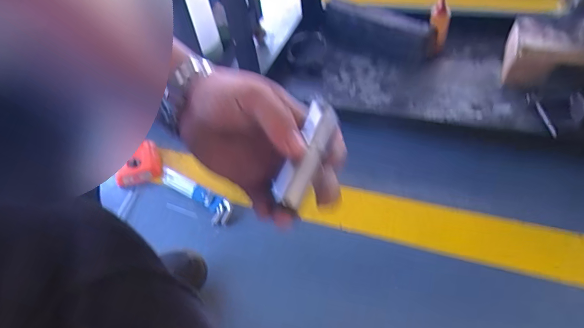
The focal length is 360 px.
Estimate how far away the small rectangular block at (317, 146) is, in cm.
25.6
